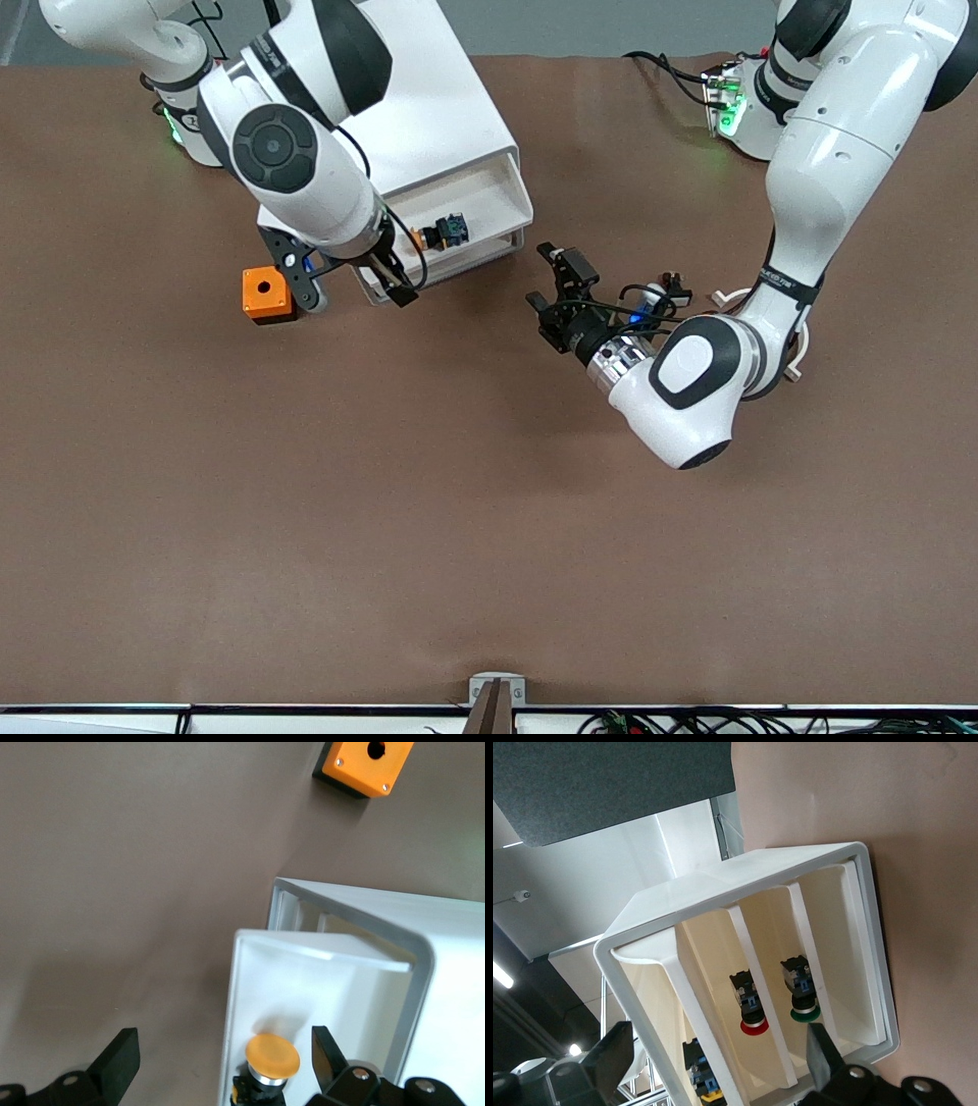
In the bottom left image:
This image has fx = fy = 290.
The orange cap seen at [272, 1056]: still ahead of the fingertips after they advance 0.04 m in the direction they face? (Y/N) N
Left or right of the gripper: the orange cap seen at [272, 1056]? Confirmed: right.
